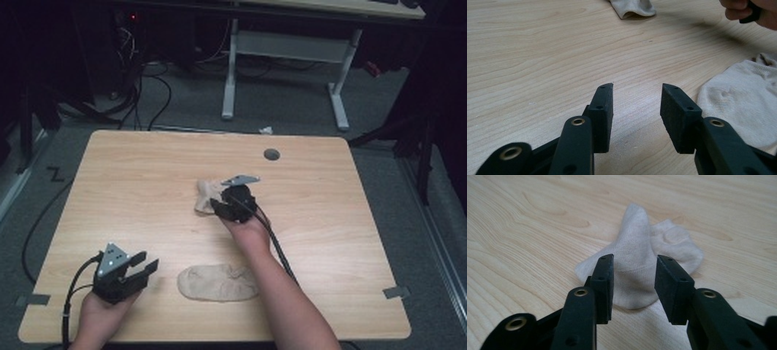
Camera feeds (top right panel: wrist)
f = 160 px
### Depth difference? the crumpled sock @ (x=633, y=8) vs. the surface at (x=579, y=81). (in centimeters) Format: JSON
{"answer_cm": 7.2}

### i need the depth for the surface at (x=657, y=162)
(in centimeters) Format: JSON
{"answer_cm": 11.8}

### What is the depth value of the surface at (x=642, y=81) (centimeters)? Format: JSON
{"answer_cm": 16.8}

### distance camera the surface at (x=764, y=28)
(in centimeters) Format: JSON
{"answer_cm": 28.3}

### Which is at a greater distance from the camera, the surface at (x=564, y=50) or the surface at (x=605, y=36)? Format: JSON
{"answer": "surface at (x=605, y=36)"}

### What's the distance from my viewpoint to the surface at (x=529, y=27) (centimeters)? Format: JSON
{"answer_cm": 20.6}

